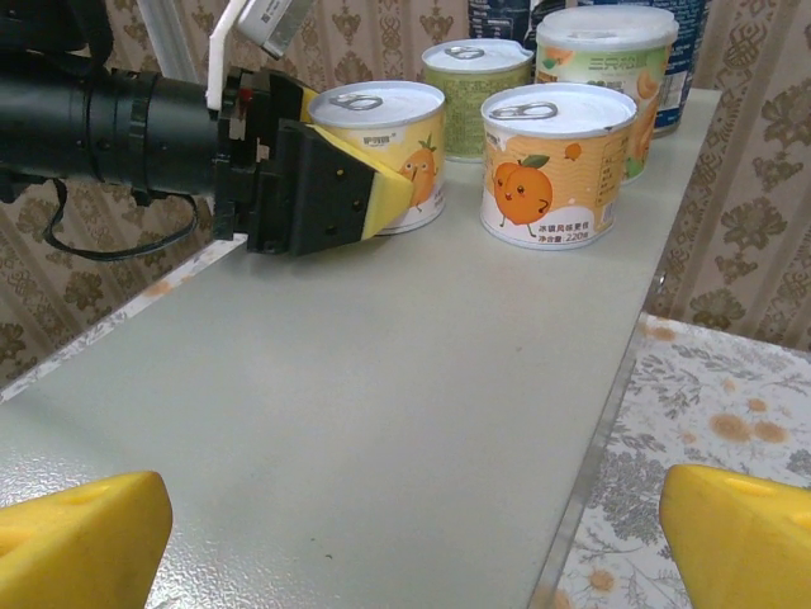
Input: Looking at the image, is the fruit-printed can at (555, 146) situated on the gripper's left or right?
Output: Should be right.
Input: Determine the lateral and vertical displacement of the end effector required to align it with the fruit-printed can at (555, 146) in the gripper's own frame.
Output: It's 6.6 centimeters to the right and 4.2 centimeters up in the gripper's frame.
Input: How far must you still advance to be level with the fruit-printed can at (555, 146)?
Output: Roughly 16.0 centimeters ahead of the tips.
